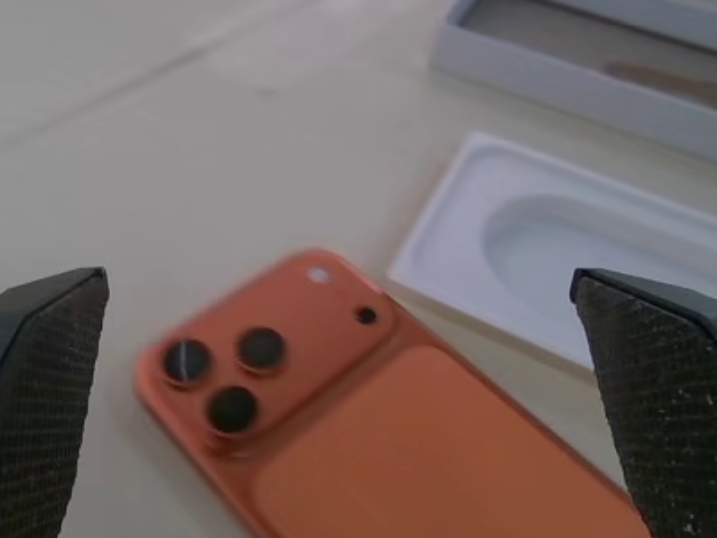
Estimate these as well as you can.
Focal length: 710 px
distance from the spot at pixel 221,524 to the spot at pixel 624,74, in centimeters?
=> Somewhere around 27.5 cm.
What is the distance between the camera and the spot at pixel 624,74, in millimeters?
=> It's roughly 340 mm from the lens.
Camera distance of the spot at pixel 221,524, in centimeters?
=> Roughly 17.3 cm.
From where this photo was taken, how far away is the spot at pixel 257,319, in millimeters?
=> Somewhere near 196 mm.
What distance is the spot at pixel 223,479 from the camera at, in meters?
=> Approximately 0.167 m.
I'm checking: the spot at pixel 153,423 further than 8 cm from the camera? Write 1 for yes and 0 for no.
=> 1
